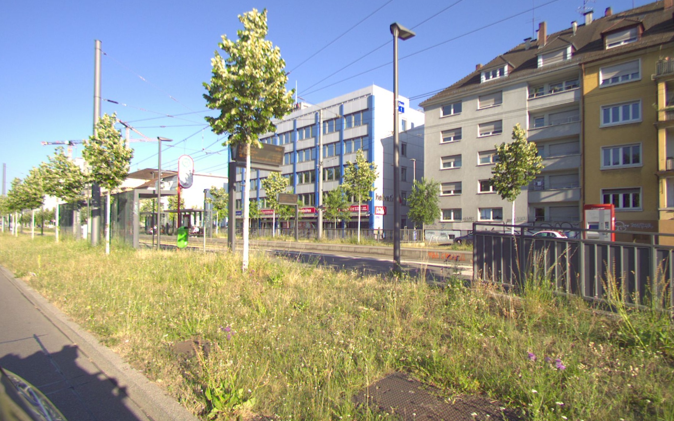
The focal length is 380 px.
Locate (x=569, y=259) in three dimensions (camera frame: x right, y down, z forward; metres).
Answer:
(2.94, 0.61, 4.75)

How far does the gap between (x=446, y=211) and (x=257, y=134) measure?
1389 inches

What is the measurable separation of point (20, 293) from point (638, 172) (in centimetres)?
3656

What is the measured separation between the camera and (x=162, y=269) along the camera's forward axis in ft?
32.4

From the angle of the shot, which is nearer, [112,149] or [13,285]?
[13,285]

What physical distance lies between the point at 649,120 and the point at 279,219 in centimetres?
4084

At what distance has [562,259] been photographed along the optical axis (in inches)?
188

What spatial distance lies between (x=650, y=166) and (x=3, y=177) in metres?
74.4

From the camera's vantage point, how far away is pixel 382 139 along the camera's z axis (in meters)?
49.1

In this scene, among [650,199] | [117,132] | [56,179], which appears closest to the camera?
[117,132]

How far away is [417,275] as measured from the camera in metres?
6.91

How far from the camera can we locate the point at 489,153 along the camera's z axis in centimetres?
3730

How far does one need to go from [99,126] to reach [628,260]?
54.3 feet

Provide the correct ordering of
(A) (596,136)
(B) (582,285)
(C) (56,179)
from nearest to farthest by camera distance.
(B) (582,285) → (C) (56,179) → (A) (596,136)

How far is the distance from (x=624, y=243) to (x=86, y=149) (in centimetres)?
1676

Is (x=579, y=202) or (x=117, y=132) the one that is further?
(x=579, y=202)

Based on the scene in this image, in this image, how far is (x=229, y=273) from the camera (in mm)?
7841

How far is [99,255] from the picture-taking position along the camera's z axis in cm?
1492

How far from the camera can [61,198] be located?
2215 centimetres

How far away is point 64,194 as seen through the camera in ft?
73.9

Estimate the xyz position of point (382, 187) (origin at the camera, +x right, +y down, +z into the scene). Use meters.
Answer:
(5.92, -2.85, 48.96)

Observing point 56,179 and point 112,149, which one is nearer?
point 112,149

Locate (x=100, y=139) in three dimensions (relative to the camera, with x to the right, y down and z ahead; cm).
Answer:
(-893, -262, 1454)
